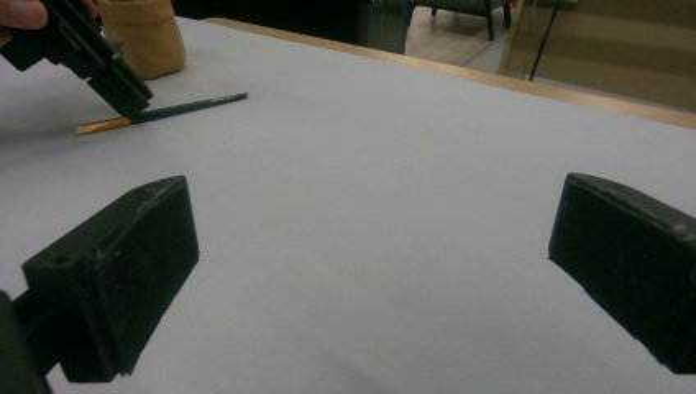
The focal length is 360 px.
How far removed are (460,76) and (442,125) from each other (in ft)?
0.616

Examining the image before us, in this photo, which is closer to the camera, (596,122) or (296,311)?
(296,311)

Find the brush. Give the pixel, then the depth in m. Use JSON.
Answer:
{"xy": [164, 112], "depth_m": 0.323}

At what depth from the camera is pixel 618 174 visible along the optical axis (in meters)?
0.258

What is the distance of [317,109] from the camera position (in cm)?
34.4

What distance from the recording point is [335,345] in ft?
0.513

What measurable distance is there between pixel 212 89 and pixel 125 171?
0.505ft

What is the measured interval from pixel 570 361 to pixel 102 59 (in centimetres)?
36.7

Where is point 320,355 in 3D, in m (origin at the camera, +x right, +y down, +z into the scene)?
(-0.011, 0.068, 0.153)

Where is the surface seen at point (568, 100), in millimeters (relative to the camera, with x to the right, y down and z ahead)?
(256, -111, 411)

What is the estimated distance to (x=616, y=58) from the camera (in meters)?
1.245

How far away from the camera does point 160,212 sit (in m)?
0.074

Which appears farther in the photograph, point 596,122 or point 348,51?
point 348,51

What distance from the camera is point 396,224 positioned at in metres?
0.218

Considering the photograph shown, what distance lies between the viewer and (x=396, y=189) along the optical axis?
0.245 metres

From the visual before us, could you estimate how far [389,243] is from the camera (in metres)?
0.205

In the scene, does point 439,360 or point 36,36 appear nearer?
point 439,360

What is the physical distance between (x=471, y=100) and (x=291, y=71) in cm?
20.8
